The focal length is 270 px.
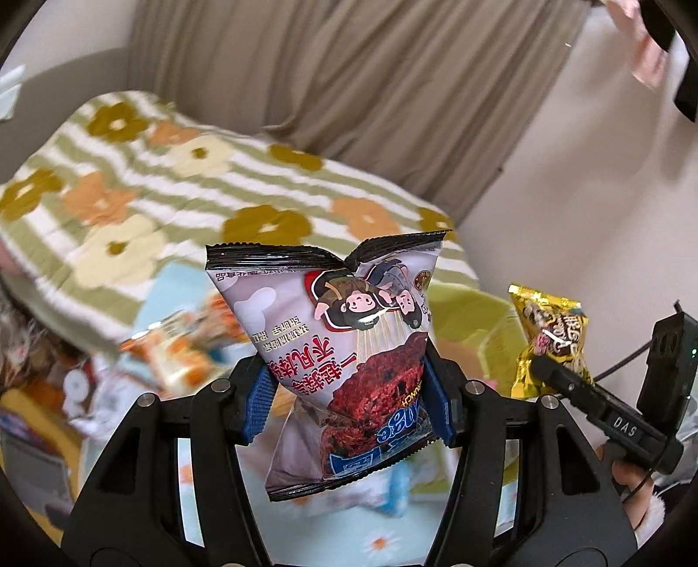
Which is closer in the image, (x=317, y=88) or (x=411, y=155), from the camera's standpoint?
(x=317, y=88)

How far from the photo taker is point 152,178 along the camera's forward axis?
708 millimetres

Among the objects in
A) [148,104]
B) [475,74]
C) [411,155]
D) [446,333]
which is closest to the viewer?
[446,333]

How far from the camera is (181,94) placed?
105.9cm

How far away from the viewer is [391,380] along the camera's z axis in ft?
0.287

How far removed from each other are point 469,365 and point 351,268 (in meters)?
0.475

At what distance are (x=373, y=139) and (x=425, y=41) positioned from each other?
1.964 ft

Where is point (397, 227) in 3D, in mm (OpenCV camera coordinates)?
(197, -162, 1081)

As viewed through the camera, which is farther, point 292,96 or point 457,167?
point 457,167

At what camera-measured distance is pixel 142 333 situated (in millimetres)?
258

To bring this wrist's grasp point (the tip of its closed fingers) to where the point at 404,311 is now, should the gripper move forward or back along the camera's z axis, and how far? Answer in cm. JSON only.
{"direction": "back", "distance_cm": 3.3}

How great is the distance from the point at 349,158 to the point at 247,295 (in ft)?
4.576

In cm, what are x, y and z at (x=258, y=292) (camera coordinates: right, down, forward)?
(-3.2, 0.9, 9.1)

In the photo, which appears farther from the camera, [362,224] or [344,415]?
[362,224]

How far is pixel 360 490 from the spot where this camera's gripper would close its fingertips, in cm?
22.1

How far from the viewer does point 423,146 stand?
4.282 feet

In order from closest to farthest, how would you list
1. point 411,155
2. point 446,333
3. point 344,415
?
point 344,415
point 446,333
point 411,155

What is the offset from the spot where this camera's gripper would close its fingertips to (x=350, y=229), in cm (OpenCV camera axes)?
(0.3, -16.6, 81.4)

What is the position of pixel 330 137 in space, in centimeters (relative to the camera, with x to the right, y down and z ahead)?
(-9.6, -67.3, 129.0)

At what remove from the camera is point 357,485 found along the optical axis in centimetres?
21.7

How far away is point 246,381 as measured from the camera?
81mm

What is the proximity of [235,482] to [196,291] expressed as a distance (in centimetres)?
38.3

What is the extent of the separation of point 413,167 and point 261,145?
825 mm

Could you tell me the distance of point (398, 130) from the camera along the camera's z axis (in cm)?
123.2

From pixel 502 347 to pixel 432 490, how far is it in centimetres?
33.2

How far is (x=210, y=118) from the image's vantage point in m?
1.173

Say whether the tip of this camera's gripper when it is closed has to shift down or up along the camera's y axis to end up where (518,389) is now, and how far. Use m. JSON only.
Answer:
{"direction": "down", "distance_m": 0.057}
